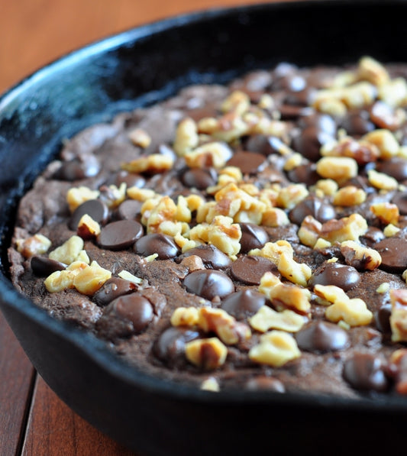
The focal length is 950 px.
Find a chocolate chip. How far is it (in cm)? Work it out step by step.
Pixel: (322, 337)
Endpoints: (295, 336), (348, 337)
Apparent size = sqrt((348 - 295)**2 + (337 - 336)**2) = 53 px
Real size ~ 1.2 cm
Depth = focal length * real size / apparent size = 950 * 1.2 / 53 = 21.5 cm
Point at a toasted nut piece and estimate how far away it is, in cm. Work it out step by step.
Pixel: (276, 320)
Endpoints: (249, 318), (305, 321)
Apparent size = sqrt((305 - 249)**2 + (321 - 318)**2) = 56 px
Real size ~ 1.3 cm
Depth = focal length * real size / apparent size = 950 * 1.3 / 56 = 22.1 cm
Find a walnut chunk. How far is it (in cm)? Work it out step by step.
Pixel: (275, 349)
Endpoints: (249, 354), (296, 345)
Apparent size = sqrt((296 - 249)**2 + (354 - 345)**2) = 48 px
Real size ~ 1.1 cm
Depth = focal length * real size / apparent size = 950 * 1.1 / 48 = 21.8 cm
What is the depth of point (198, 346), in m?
0.209
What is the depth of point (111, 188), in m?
0.278
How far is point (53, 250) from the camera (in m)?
0.264
